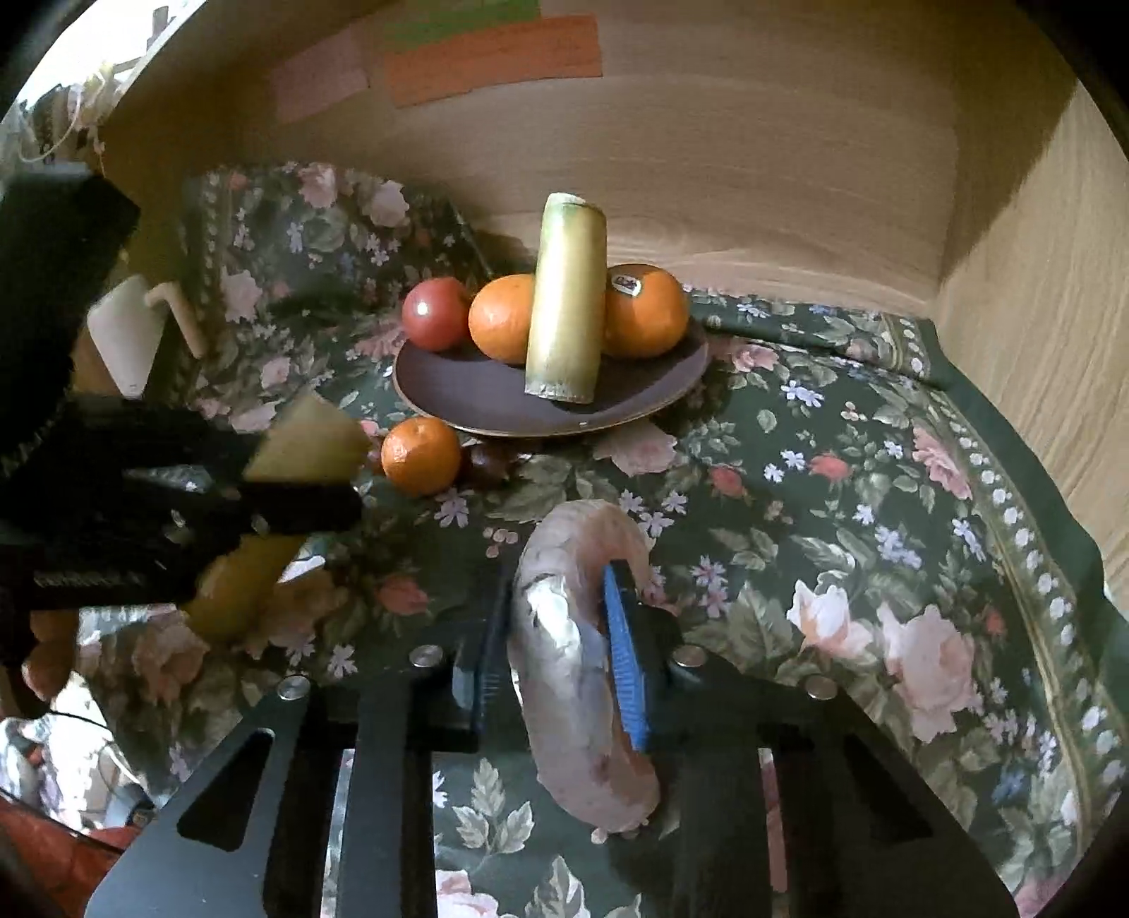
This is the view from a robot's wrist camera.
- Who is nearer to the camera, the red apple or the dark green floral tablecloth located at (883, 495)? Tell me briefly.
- Going with the dark green floral tablecloth.
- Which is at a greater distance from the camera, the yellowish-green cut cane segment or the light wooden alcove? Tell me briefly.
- I think the light wooden alcove.
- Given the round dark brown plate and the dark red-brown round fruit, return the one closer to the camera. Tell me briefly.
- The dark red-brown round fruit, I think.
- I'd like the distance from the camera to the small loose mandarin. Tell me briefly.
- Close to 18.0 cm.
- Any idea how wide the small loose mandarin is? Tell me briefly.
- Roughly 3.6 cm.
